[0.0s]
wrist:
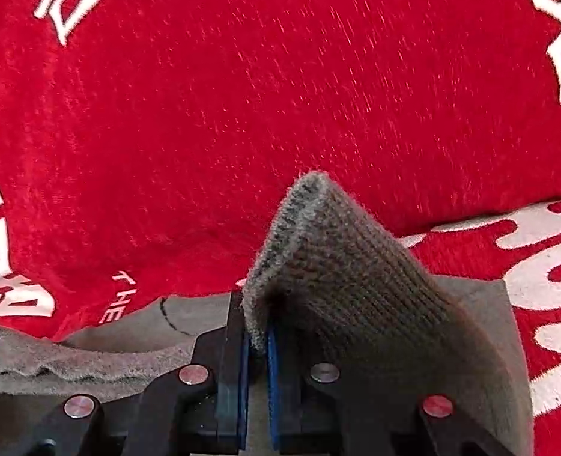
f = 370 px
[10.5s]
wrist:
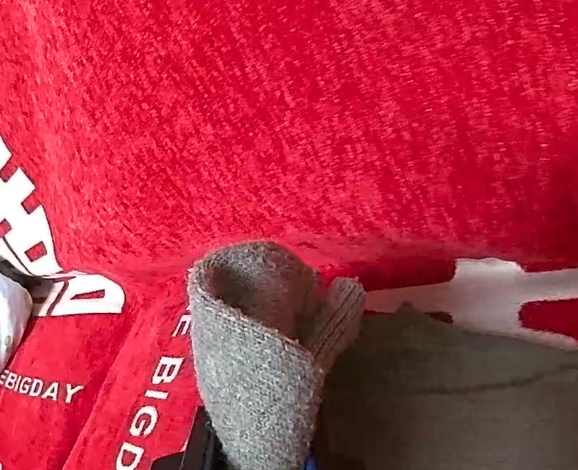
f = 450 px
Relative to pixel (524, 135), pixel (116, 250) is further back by 217 mm.
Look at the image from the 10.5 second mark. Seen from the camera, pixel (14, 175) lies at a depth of 454 mm.
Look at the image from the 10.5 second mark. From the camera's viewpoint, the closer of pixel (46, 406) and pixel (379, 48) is pixel (379, 48).
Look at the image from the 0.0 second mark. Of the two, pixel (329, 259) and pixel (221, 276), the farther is pixel (221, 276).
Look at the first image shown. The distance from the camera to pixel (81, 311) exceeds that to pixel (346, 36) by 216 mm.
